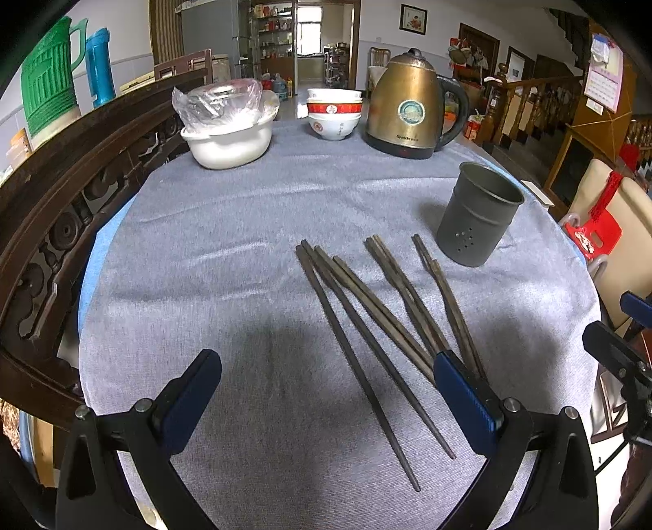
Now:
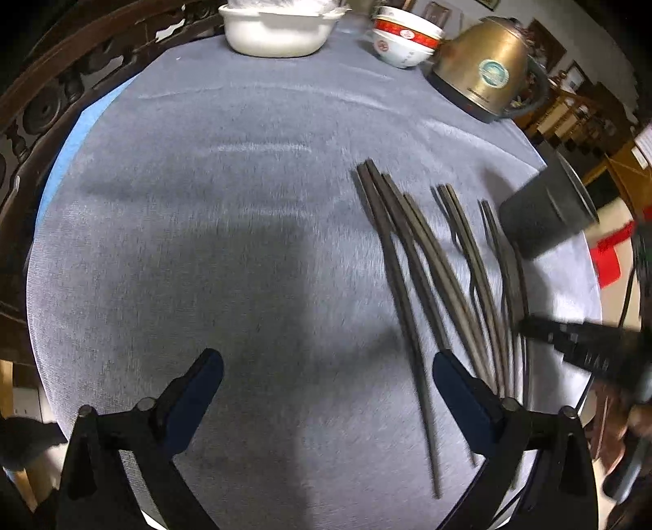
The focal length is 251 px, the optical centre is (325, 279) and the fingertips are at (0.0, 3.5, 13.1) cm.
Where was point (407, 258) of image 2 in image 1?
[340, 303]
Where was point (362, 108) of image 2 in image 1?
[304, 195]
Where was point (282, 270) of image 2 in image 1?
[252, 334]
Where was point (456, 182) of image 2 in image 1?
[387, 229]
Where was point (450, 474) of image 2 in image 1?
[426, 468]
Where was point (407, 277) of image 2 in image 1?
[343, 316]
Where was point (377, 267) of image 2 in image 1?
[319, 315]
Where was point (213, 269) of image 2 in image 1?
[210, 343]
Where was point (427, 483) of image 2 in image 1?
[404, 479]
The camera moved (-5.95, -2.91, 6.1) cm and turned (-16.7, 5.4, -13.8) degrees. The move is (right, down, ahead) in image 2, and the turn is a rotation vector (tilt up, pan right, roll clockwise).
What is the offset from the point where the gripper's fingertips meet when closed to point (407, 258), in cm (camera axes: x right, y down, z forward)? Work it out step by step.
Match in image 1: (340, 303)
Lens distortion: small
With the camera's turn undone = (340, 303) rotated by (16.7, -5.4, 13.8) degrees = (319, 230)
Disparity in x = 319 - 407 = -88 px
Pixels from centre = 319 - 325 = -6 px
Depth = (focal length * move right - pixels from centre * move ahead) / disparity = (251 * (-5.95) - (-6) * 6.1) / (-88) = (-1493.45 - (-36.6)) / (-88) = -1456.85 / (-88) = 16.6 cm
Right of the camera ~ 5.6 cm
Down from the camera ~ -1.5 cm
From the fingertips = (right, down, depth) - fingertips = (5.6, -1.5, 16.6) - (0.0, 3.5, 13.1) = (5.6, -5.0, 3.5) cm
Is that point where the fingertips would close? no
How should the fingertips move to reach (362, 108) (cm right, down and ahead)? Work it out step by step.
Match in image 1: (304, 195)
Lens distortion: too large to triangulate
Depth by eye ~ 22.4 cm
Right of the camera ~ 4.1 cm
Down from the camera ~ -18.6 cm
From the fingertips = (right, down, depth) - fingertips = (4.1, -18.6, 22.4) - (0.0, 3.5, 13.1) = (4.1, -22.1, 9.3) cm
Is that point where the fingertips would close? no
